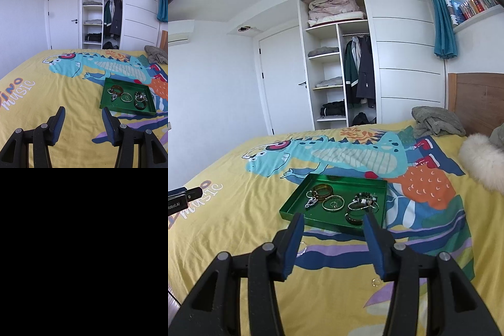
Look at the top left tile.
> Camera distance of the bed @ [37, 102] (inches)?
around 16.8 in
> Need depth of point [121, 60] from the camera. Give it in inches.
around 34.0 in
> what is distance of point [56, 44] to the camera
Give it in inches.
around 88.3 in
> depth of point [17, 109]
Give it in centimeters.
around 37.0 cm
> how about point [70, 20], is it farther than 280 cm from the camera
no
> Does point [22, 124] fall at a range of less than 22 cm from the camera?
no
